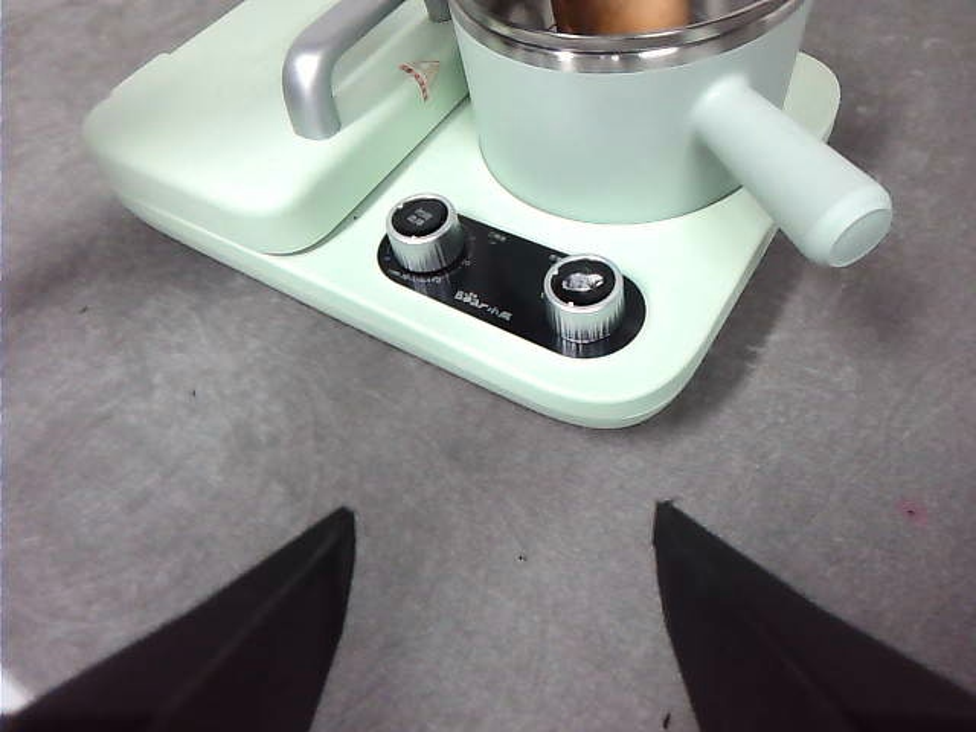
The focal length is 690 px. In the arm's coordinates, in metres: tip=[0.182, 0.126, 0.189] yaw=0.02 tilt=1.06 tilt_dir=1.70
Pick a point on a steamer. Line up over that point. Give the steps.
Steamer: at (609, 139)
Where the gripper would land: (584, 731)
Error right in the picture ≈ 0.033 m
Error up in the picture ≈ 0.196 m
Picture right, in the arm's axes = (cos(yaw), sin(yaw)) = (cos(0.02), sin(0.02)) = (1.000, 0.020)
Picture up, in the arm's axes = (-sin(yaw), cos(yaw)) = (-0.020, 1.000)
Move = error right × picture right + error up × picture up = 0.033 × (1.000, 0.020) + 0.196 × (-0.020, 1.000) = (0.029, 0.197) m
Goal = tip + move = (0.182, 0.126) + (0.029, 0.197) = (0.211, 0.323) m
Length of the move = √(0.029² + 0.197²) = 0.199 m
Lined up before moving (within 0.02 m)? 0.199 ≥ 0.02, so no
